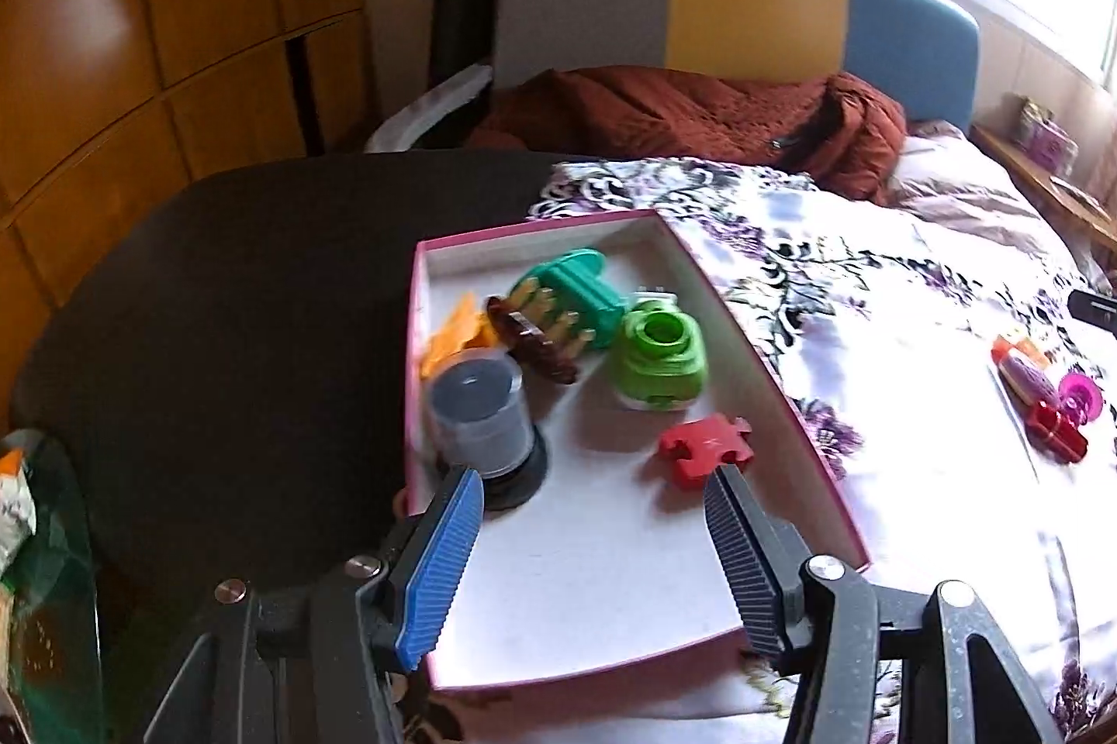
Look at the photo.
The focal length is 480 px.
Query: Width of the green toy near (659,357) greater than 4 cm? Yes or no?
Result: Yes
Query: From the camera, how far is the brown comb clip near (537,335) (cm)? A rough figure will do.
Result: 23
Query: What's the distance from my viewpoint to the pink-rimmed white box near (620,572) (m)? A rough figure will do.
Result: 0.20
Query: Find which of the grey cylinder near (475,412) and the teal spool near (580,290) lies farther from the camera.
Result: teal spool
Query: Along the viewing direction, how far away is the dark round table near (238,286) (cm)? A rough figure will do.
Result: 35
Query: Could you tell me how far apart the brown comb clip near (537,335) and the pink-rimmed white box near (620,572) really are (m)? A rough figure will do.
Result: 0.12
